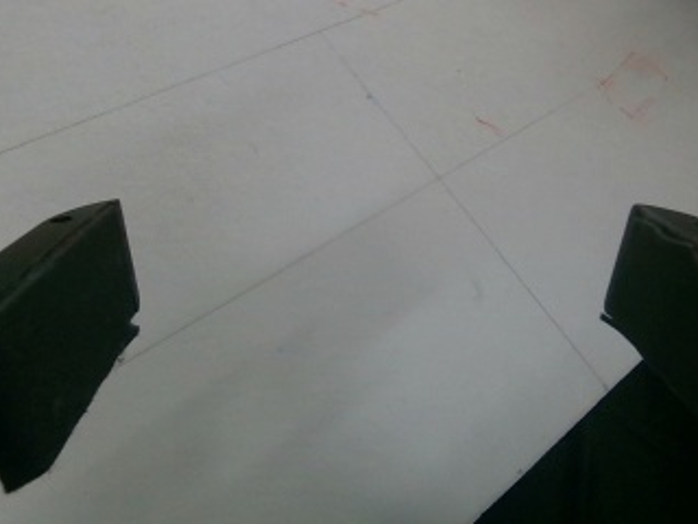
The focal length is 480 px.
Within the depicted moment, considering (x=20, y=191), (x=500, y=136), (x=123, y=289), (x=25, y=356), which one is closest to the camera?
(x=25, y=356)

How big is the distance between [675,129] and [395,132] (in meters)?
0.15

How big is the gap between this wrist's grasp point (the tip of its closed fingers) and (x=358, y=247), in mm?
78

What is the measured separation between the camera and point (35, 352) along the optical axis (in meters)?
0.06

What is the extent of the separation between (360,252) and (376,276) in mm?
11

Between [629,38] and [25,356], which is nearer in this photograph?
[25,356]

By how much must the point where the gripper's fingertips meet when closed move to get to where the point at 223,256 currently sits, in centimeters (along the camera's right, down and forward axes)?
(-4.9, 0.3, 6.6)

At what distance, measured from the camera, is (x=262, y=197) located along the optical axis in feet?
0.61

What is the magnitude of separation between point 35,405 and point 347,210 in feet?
0.47

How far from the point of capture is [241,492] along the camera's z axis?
0.480ft

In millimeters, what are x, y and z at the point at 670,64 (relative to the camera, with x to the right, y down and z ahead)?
(180, -111, 266)

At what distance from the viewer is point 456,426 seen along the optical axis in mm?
168

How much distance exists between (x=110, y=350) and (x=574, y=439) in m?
0.16

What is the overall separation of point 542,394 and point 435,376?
4.3 centimetres

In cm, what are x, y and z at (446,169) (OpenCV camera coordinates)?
(4.3, -4.1, 20.9)

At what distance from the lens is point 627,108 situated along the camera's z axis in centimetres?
24.6

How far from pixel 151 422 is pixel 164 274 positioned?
50 millimetres

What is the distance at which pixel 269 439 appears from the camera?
0.15 m

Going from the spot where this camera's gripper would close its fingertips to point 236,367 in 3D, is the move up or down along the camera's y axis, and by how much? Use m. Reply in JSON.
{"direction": "down", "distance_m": 0.040}

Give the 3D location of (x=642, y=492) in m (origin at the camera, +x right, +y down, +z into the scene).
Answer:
(0.106, 0.083, 0.171)

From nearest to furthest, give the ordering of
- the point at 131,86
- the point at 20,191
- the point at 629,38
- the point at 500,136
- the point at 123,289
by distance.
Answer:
the point at 123,289 < the point at 20,191 < the point at 131,86 < the point at 500,136 < the point at 629,38

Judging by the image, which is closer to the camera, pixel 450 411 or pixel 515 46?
pixel 450 411

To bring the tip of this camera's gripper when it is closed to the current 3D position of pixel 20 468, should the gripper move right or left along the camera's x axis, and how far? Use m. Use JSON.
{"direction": "left", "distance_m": 0.047}

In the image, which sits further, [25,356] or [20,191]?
[20,191]

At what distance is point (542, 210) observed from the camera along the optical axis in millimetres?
211

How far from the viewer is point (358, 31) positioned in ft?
0.75

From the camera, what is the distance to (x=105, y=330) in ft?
0.26
